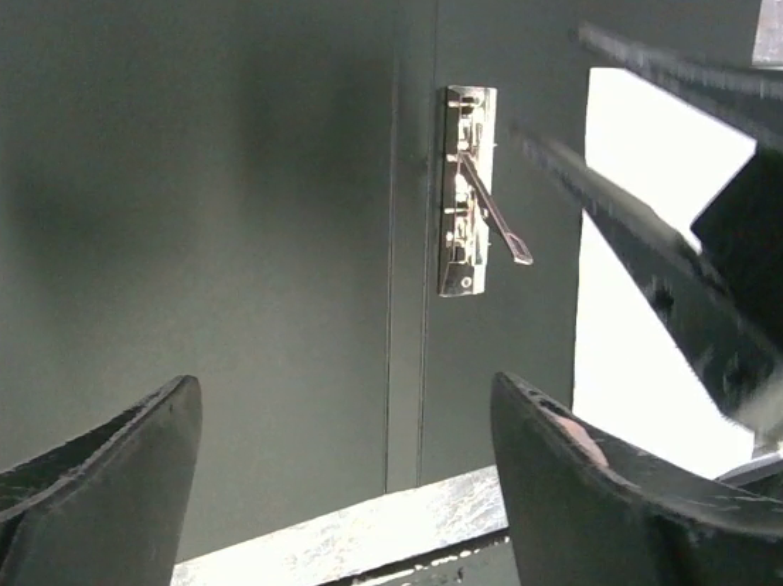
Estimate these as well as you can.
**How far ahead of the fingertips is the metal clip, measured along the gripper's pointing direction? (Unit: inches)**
About 5.7 inches

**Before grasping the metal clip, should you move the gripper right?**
Yes

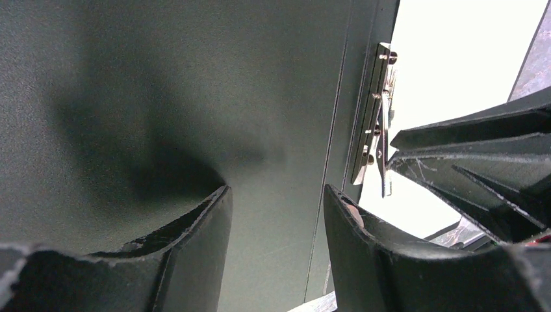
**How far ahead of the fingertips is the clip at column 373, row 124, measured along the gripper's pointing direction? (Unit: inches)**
About 2.3 inches

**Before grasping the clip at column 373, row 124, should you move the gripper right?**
Yes

